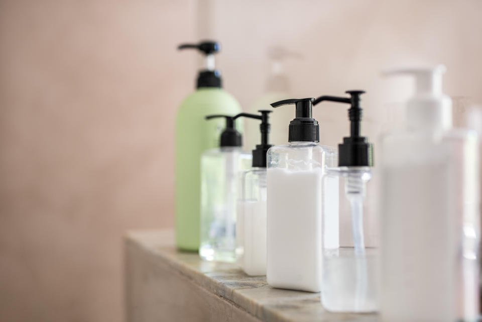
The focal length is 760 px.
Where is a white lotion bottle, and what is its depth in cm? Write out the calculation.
Location: (299, 204)
Endpoints: (294, 288), (304, 99)
Apparent size = √((304 - 294)² + (288 - 99)²) = 189 px
Physical size ≈ 16.3 cm
Depth = focal length × physical size / apparent size = 760 × 16.3 / 189 = 65.5 cm
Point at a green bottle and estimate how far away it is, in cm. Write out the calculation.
Location: (197, 142)
Endpoints: (182, 249), (212, 41)
Apparent size = √((212 - 182)² + (249 - 41)²) = 210 px
Physical size ≈ 25.6 cm
Depth = focal length × physical size / apparent size = 760 × 25.6 / 210 = 92.6 cm
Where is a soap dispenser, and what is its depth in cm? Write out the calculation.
Location: (353, 255)
Endpoints: (350, 311), (352, 90)
Apparent size = √((352 - 350)² + (311 - 90)²) = 221 px
Physical size ≈ 17.1 cm
Depth = focal length × physical size / apparent size = 760 × 17.1 / 221 = 58.8 cm
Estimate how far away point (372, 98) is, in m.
1.102
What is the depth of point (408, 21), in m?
1.211
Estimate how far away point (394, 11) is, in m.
1.215
